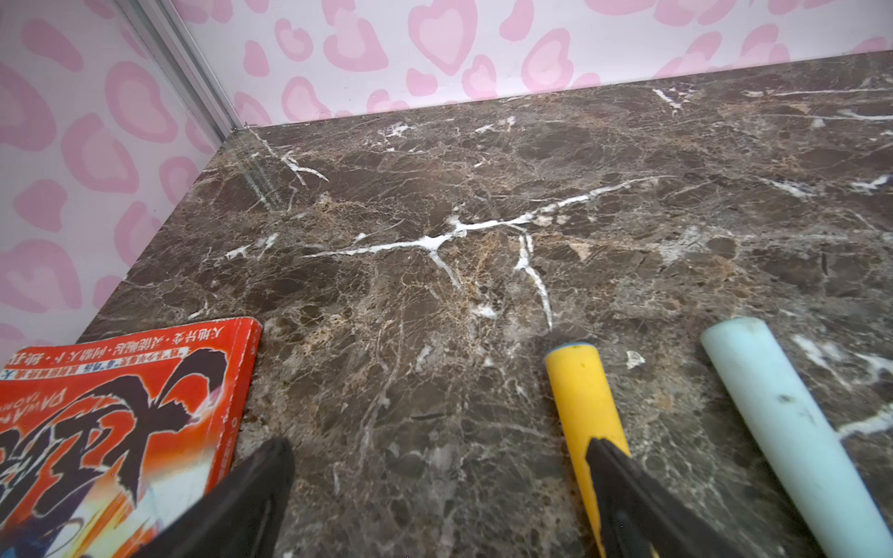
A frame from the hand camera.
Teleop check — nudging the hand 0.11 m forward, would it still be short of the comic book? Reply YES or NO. NO
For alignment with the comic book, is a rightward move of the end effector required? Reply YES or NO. NO
